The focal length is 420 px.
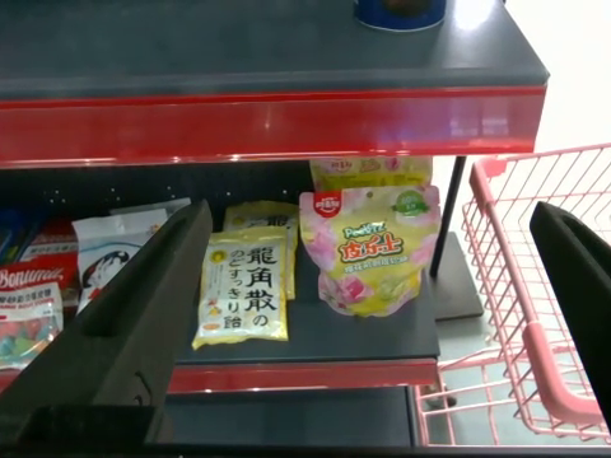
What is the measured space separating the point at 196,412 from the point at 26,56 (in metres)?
0.776

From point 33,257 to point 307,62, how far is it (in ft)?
2.022

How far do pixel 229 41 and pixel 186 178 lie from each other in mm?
458

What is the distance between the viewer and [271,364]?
574mm

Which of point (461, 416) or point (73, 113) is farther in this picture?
point (461, 416)

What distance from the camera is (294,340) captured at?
59.0cm

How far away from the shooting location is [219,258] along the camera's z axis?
660mm

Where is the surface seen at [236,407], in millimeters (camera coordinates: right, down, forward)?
(-145, 380, 889)

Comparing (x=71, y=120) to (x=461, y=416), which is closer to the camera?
(x=71, y=120)

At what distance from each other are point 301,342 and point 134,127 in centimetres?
39.2

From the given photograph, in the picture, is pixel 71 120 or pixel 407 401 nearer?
pixel 71 120

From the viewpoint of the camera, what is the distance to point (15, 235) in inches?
28.78

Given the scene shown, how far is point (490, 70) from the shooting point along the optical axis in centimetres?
25.8

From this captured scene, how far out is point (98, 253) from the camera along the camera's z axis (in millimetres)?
666

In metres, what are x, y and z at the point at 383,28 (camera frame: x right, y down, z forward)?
(0.058, -0.148, 0.300)

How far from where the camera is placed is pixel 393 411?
868mm

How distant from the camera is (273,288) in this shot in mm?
628

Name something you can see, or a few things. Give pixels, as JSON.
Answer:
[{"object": "pink wire cart", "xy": [547, 382]}]
